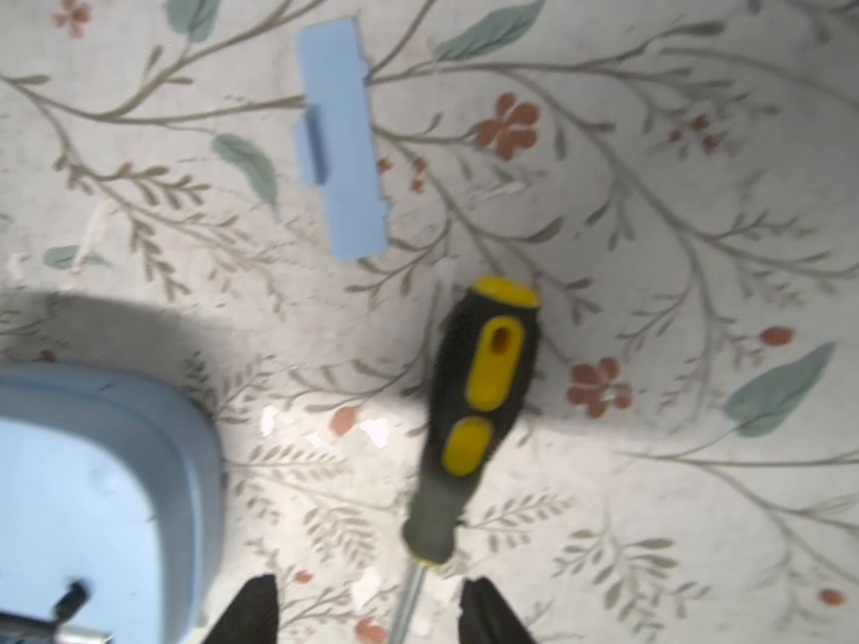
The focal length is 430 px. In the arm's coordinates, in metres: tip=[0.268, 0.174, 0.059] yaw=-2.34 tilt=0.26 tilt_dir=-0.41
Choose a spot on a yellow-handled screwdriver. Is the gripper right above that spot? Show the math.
Yellow-handled screwdriver: pixel (487, 352)
Going straight down, the gripper lands at: (390, 473)
Error right in the picture ≈ 0.026 m
Error up in the picture ≈ 0.046 m
Picture right, in the arm's axes = (cos(yaw), sin(yaw)) = (cos(-2.34), sin(-2.34)) = (-0.696, -0.718)
Picture up, in the arm's axes = (-sin(yaw), cos(yaw)) = (0.718, -0.696)
Move = error right × picture right + error up × picture up = 0.026 × (-0.696, -0.718) + 0.046 × (0.718, -0.696) = (0.015, -0.051) m
Target = tip + move = (0.268, 0.174) + (0.015, -0.051) = (0.283, 0.123) m
Length of the move = √(0.015² + (-0.051)²) = 0.053 m
Lined up (within 0.02 m)? 0.053 ≥ 0.02, so no
